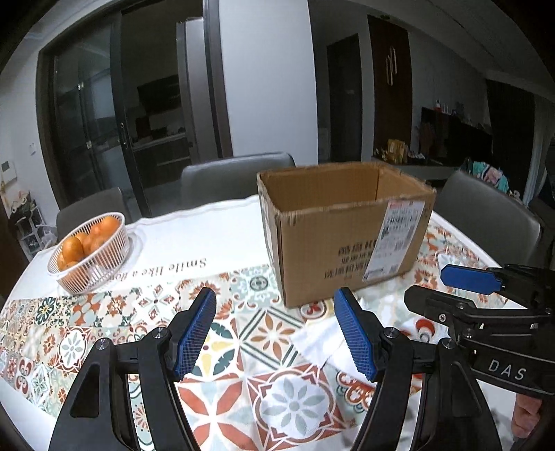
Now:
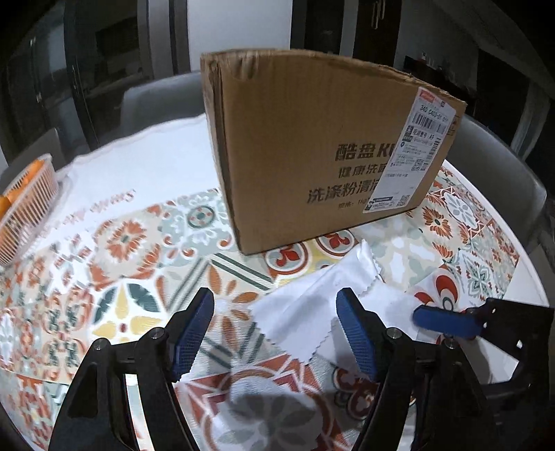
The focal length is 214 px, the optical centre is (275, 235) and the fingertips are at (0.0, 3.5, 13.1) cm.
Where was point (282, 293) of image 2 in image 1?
[309, 329]
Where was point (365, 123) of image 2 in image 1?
[353, 234]
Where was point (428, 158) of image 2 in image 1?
[407, 239]
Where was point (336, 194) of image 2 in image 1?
[341, 272]
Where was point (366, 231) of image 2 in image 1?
[366, 292]
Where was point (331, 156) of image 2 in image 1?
[336, 253]
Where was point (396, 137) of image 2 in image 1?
[376, 235]
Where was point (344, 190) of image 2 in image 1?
[346, 269]
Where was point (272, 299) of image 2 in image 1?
[303, 332]
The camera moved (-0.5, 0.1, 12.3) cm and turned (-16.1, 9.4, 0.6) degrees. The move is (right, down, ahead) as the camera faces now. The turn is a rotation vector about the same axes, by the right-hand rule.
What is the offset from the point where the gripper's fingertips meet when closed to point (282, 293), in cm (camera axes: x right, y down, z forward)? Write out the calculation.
In image 1: (309, 329)
Lens distortion: too large to triangulate
Estimated depth ≈ 15.2 cm
Right of the camera = (x - centre x) · depth / focal length = (282 - 275) · 15.2 / 214 = 0.5 cm
Down from the camera = (y - centre y) · depth / focal length = (293 - 235) · 15.2 / 214 = 4.1 cm
From the fingertips = (right, down, depth) - fingertips = (0.5, 4.1, 15.2) - (0.0, 3.5, 13.1) = (0.5, 0.6, 2.1) cm
Is that point where the fingertips would close? no
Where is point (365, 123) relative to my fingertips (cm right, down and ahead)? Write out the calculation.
In image 1: (353, 234)
Lens distortion: too large to triangulate
Estimated depth ≈ 11.1 cm
Right of the camera ≈ 5.6 cm
Down from the camera ≈ -7.0 cm
From the fingertips = (right, down, depth) - fingertips = (5.6, -7.0, 11.1) - (0.0, 3.5, 13.1) = (5.6, -10.5, -2.0) cm
Is that point where the fingertips would close? no
